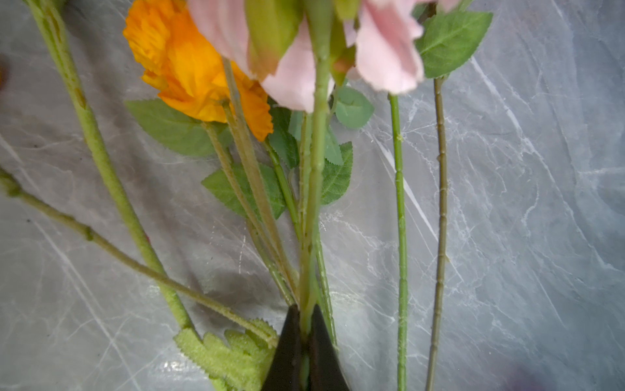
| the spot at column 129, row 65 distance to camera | 0.135 m. |
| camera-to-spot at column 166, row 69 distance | 0.102 m. |
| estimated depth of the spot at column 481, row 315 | 0.187 m. |
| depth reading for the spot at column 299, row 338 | 0.071 m. |
